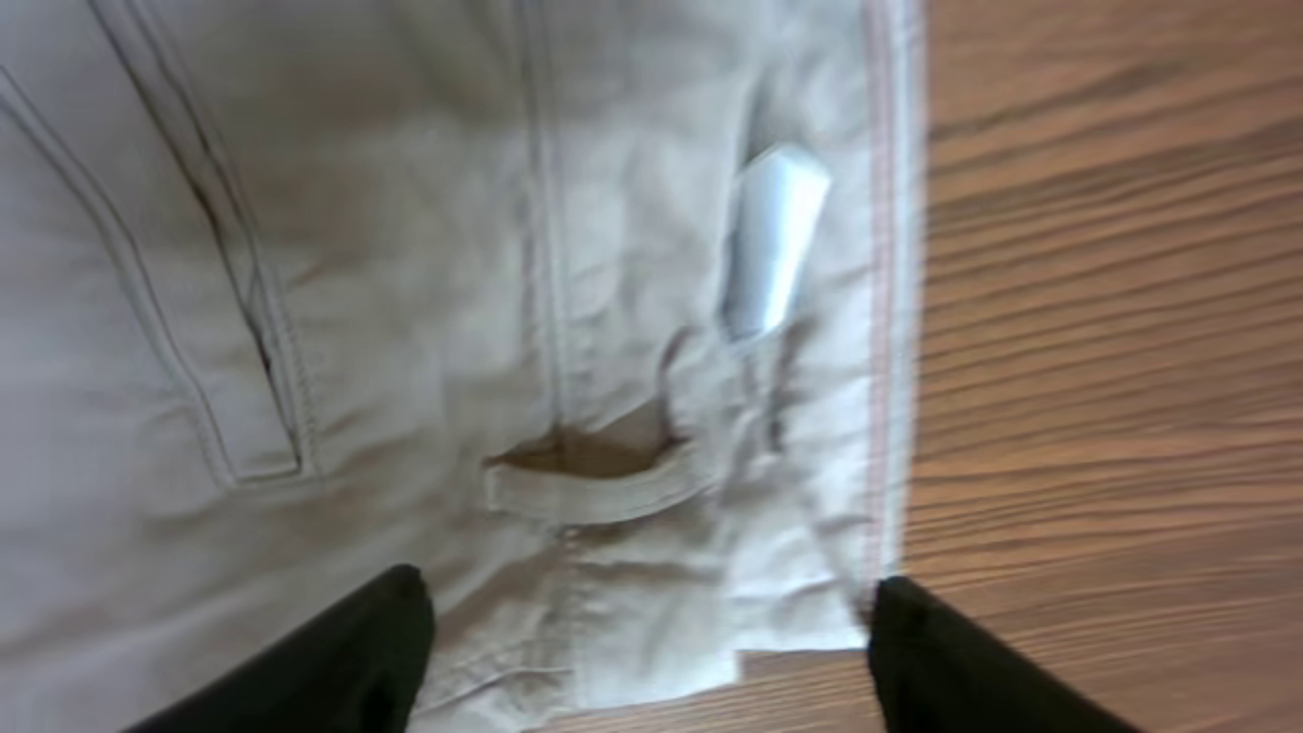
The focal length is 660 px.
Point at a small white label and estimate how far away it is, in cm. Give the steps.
Pixel: (774, 233)
Edges: (754, 338), (793, 145)
Apparent size = sqrt((793 - 754)**2 + (338 - 145)**2) = 197 px
Actual size ~ 5.4 cm
Distance from the camera = focal length * actual size / apparent size = 660 * 5.4 / 197 = 18.1 cm
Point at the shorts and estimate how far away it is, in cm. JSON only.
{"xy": [408, 306], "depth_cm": 17.2}
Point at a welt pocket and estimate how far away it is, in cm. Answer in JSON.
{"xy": [229, 357], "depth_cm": 17.0}
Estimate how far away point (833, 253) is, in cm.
18.6
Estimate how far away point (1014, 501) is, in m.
0.233
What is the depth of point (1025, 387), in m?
0.215
